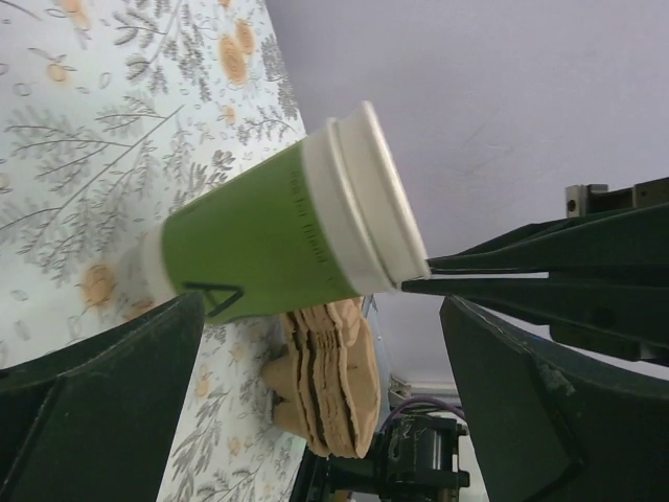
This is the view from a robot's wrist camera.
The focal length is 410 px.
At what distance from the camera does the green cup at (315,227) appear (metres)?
0.166 meters

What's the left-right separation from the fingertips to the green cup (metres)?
left: 0.003 meters

